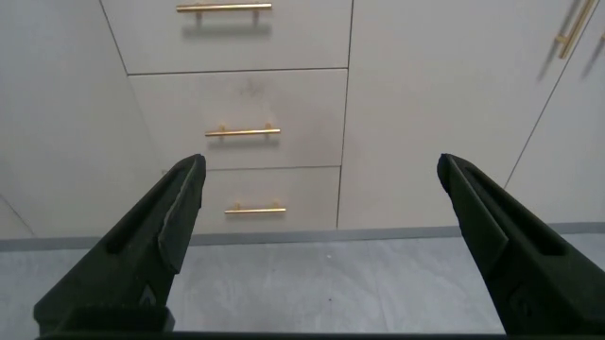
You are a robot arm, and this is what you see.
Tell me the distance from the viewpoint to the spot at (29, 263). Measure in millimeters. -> Close to 869mm.
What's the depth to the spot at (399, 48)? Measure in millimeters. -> Roughly 507mm from the viewpoint.
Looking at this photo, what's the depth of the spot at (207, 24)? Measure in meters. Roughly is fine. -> Looks like 0.48m.
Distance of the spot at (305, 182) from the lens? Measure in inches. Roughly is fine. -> 27in from the camera.
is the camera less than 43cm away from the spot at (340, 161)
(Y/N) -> N
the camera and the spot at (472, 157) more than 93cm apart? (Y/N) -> N
